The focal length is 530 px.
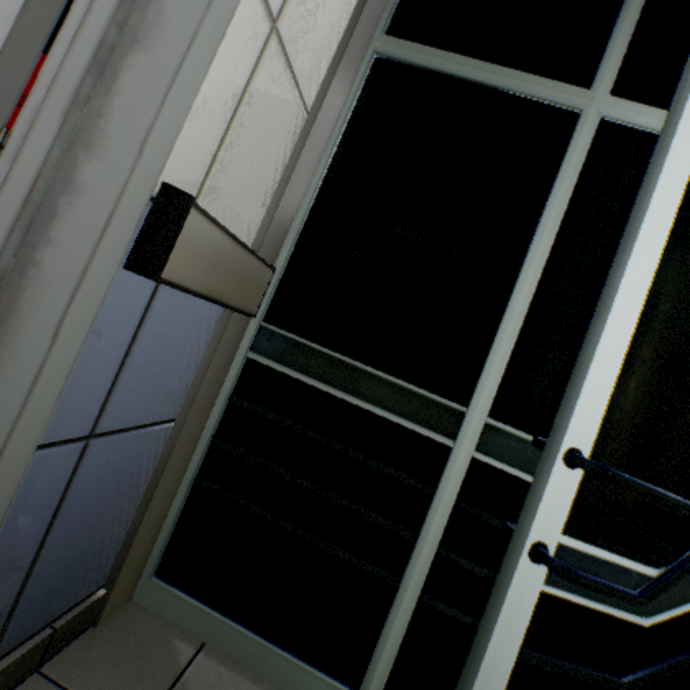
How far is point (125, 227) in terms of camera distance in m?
0.86

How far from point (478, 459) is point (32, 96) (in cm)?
147

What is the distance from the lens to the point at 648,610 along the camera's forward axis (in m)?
1.35

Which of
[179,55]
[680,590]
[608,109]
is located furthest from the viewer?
[608,109]

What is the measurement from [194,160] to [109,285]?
1.10 feet

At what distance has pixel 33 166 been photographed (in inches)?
31.2

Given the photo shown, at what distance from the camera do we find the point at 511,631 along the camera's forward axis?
1.25 meters

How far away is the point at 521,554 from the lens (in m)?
1.23

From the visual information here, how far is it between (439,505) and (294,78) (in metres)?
1.29

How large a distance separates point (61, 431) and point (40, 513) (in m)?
0.19

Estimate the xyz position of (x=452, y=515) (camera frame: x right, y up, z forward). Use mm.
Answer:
(312, -491, 1672)

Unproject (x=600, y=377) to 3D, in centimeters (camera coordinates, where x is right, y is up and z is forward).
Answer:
(57, -6, 124)

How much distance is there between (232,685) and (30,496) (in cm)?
92

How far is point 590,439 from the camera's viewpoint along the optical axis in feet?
4.11

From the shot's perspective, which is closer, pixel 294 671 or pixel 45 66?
pixel 45 66

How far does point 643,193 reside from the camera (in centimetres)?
126

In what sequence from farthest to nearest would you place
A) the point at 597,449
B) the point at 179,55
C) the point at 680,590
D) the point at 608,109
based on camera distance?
the point at 608,109
the point at 680,590
the point at 597,449
the point at 179,55

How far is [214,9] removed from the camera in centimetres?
82

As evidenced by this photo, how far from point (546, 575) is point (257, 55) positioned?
1.32 m

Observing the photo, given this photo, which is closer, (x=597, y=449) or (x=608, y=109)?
(x=597, y=449)

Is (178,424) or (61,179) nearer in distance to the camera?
(61,179)

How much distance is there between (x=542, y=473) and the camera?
49.4 inches

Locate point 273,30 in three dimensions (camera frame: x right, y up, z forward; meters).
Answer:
(-0.17, 0.73, 1.12)
